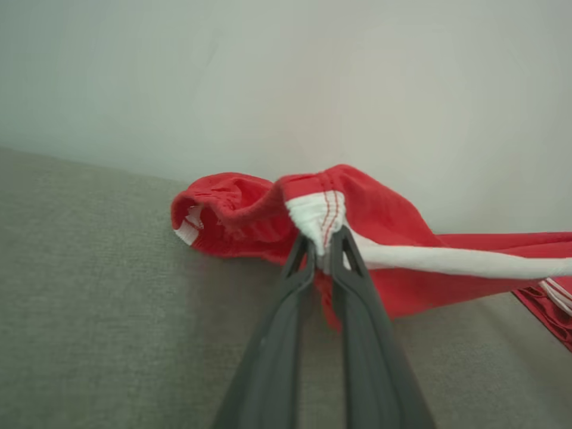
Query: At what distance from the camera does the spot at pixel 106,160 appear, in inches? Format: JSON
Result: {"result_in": 15.4}
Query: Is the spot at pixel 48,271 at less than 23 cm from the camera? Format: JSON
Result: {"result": true}
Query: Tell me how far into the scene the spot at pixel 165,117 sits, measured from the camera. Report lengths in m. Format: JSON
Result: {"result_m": 0.367}
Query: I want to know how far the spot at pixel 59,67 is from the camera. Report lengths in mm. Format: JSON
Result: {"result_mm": 332}
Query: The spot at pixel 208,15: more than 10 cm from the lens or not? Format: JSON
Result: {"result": true}
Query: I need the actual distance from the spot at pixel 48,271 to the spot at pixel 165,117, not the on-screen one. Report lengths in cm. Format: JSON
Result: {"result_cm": 24.3}
